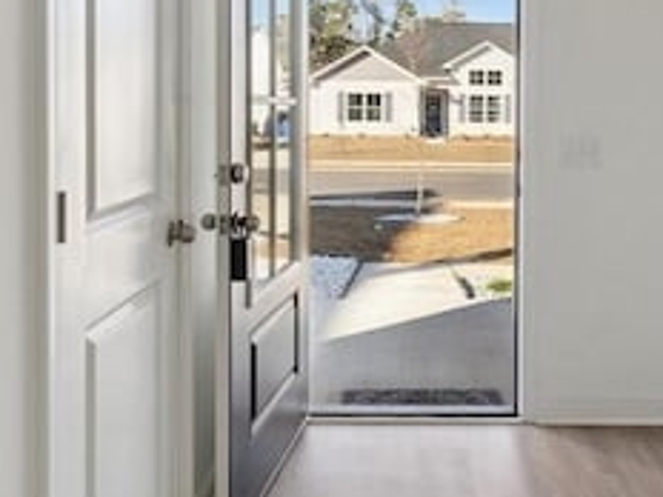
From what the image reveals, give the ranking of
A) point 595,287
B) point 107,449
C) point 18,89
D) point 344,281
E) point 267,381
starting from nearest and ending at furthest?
point 18,89, point 107,449, point 267,381, point 595,287, point 344,281

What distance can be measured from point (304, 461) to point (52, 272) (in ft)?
6.26

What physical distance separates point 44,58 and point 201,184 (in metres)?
1.19

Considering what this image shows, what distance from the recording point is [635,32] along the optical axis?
3.52 m

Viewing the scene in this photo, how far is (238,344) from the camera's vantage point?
2.74 meters

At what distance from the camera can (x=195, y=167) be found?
8.74 ft

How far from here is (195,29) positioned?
261cm

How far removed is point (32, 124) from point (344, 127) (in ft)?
10.5

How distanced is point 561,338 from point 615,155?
73 cm

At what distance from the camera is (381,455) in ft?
11.3

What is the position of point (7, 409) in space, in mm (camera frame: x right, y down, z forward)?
(-482, 234, 1556)

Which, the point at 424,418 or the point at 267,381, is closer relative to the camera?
the point at 267,381

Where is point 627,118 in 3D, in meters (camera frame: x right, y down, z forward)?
(1.13, -0.49, 3.57)

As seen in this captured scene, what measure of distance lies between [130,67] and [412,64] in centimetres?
276

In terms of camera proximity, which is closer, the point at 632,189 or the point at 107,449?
the point at 107,449

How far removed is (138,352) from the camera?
2258 millimetres

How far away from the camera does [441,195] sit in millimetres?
4956

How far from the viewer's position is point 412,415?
3806 mm

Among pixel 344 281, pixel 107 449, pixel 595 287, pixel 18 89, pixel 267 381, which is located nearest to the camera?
pixel 18 89

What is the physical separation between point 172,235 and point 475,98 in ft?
8.55

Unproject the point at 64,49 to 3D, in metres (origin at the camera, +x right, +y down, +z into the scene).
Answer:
(-0.46, -0.35, 1.69)

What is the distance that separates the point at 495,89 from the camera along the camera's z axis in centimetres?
467

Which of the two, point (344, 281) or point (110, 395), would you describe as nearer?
point (110, 395)
